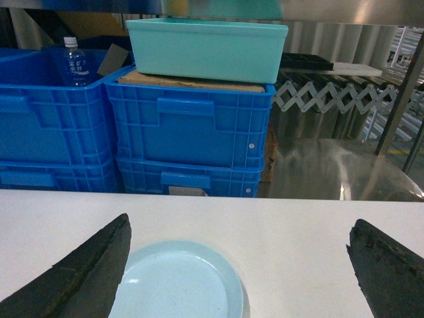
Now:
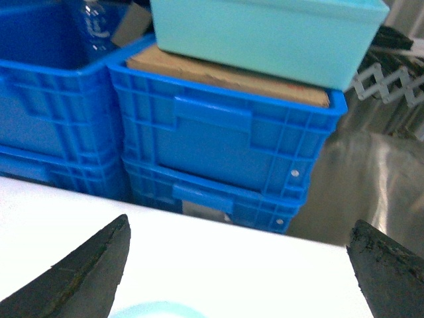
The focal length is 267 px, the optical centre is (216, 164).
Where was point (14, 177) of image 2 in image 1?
[22, 189]
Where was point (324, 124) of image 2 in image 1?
[264, 103]
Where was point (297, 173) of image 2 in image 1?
[253, 146]
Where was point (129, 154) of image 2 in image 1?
[122, 154]
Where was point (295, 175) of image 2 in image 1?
[251, 147]
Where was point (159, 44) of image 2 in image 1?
[138, 69]
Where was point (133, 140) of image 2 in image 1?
[125, 141]
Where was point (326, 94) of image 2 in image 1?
[262, 87]
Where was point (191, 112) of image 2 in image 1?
[170, 108]
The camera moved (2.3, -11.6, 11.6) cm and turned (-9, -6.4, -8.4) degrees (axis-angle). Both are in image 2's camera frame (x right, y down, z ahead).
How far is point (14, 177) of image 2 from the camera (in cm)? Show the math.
Same point in image 1: (22, 189)
Lens distortion: small
Without the rotation = (22, 189) rotated by (9, 6.4, 8.4) degrees = (65, 122)
Disparity in y = 122 - 177 = -55 px
Pixels from centre = 122 - 164 = -42 px
Depth = (focal length * move down - pixels from centre * move ahead) / disparity = (267 * (-11.6) - (-42) * 11.6) / (-55) = (-3097.2 - (-487.2)) / (-55) = -2610 / (-55) = 47.5 cm
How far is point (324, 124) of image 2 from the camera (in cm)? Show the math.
Same point in image 1: (264, 103)
Lens distortion: small
Without the rotation = (264, 103) rotated by (9, 6.4, 8.4) degrees = (311, 65)
Disparity in y = 65 - 124 = -59 px
Pixels from centre = 65 - 164 = -99 px
Depth = (focal length * move down - pixels from centre * move ahead) / disparity = (267 * (-11.6) - (-99) * 11.6) / (-59) = (-3097.2 - (-1148.4)) / (-59) = -1948.8 / (-59) = 33.0 cm
